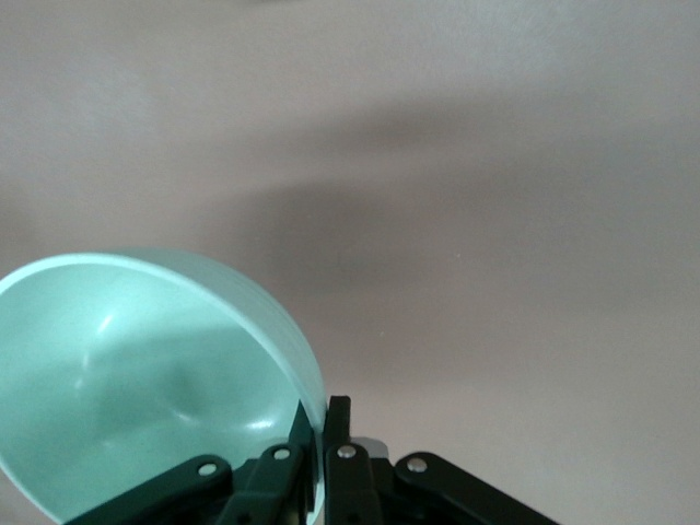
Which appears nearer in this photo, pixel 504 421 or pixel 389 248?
pixel 389 248

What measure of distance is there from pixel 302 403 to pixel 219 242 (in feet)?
0.94

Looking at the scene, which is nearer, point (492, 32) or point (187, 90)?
point (492, 32)

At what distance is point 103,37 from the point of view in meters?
0.33

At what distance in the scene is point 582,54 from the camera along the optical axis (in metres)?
0.26

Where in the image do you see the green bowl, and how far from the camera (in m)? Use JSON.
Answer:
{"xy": [143, 360], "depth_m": 0.176}

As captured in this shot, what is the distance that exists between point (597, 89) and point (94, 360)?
318mm

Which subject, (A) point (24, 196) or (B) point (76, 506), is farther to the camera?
(A) point (24, 196)

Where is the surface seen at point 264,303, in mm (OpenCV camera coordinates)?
(-30, 13, 143)

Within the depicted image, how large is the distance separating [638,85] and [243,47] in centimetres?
27.0

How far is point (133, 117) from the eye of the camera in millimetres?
357

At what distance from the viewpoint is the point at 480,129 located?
297 mm

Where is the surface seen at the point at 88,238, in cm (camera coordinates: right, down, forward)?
(-26.9, -2.6, 42.7)

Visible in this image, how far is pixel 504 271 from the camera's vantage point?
1.108 feet

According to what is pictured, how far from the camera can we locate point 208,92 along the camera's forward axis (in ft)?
1.09

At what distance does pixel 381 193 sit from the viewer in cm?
33.5

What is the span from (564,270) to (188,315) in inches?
10.95

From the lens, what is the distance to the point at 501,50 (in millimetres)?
274
